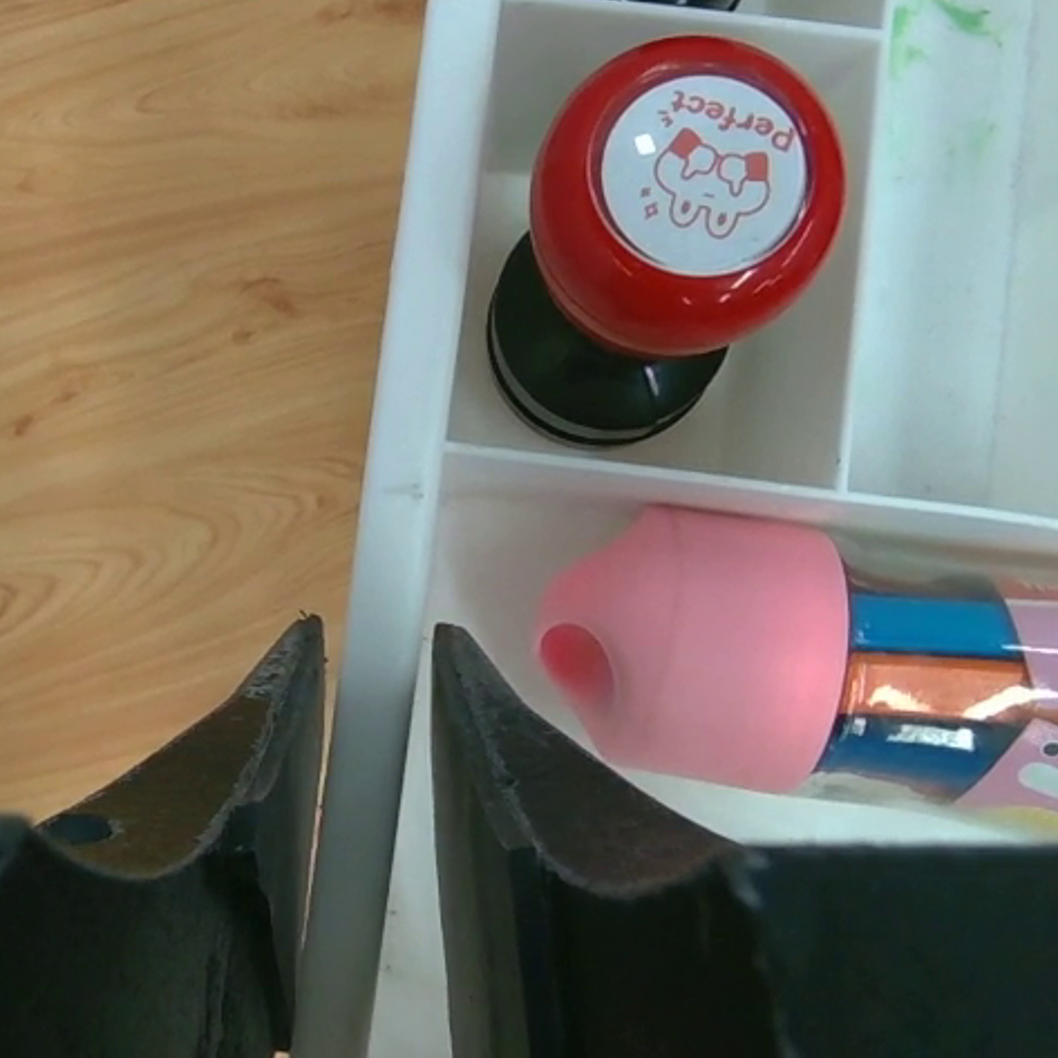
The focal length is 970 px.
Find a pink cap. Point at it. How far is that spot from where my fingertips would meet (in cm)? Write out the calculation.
Where the fingertips would meet: pixel (377, 643), depth: about 14.9 cm
Pink cap: pixel (694, 620), depth: about 13.5 cm
Forward = object depth - fingertip depth = 13.5 - 14.9 = -1.4 cm
Right of the fingertips: about 4.4 cm
Down from the fingertips: about -0.5 cm
Distance = sqrt(forward^2 + right^2 + down^2) = sqrt((-1.4)^2 + 4.4^2 + (-0.5)^2) = 4.6 cm
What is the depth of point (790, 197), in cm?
10.5
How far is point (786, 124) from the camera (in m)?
0.105
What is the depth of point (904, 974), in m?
0.032
